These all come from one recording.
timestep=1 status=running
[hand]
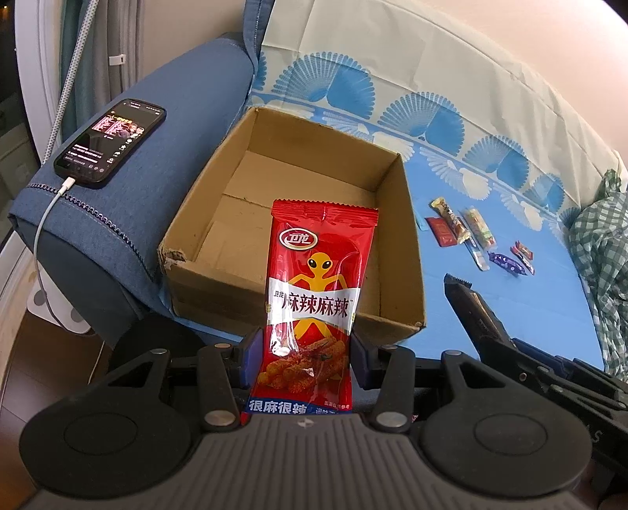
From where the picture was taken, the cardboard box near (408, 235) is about 37.8 centimetres away.
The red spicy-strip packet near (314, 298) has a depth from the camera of 14.8 centimetres.
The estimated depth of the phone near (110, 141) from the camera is 25.1 centimetres.
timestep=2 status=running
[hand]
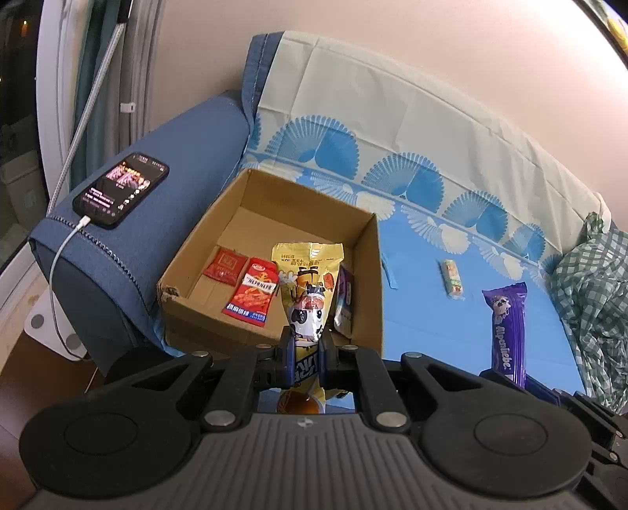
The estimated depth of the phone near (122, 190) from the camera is 32.4 centimetres.
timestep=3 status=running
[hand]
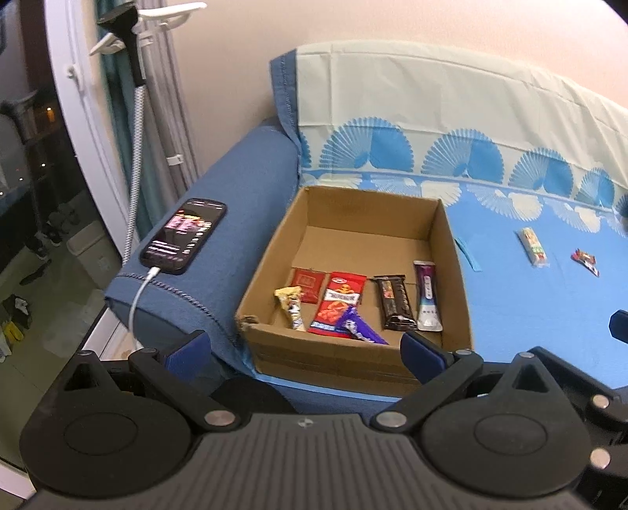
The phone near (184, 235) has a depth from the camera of 38.9 centimetres.
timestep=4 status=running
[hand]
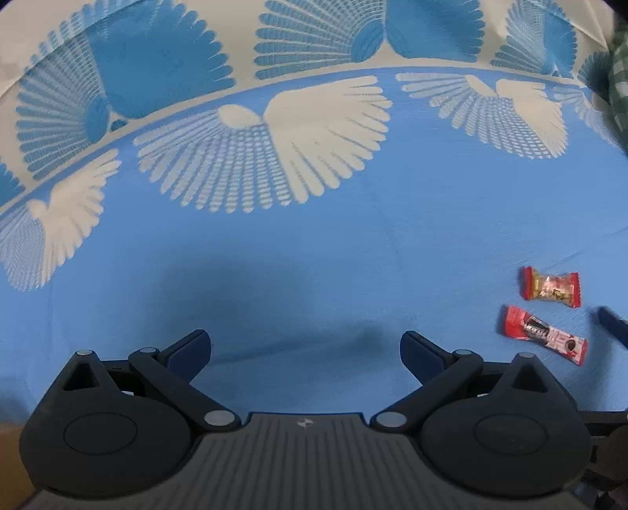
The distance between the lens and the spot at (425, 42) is 23.3 centimetres.
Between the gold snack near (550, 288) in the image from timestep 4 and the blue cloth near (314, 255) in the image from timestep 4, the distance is 18.5 centimetres.
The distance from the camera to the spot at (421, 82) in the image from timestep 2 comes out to 67.0 centimetres.
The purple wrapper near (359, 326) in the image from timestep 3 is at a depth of 39.2 centimetres.
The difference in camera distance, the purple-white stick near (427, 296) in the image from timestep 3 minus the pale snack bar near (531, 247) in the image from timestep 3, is -9.2 centimetres.
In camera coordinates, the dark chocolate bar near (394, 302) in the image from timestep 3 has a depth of 44.0 centimetres.
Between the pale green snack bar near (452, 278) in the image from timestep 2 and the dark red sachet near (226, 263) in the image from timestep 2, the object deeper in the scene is the pale green snack bar.
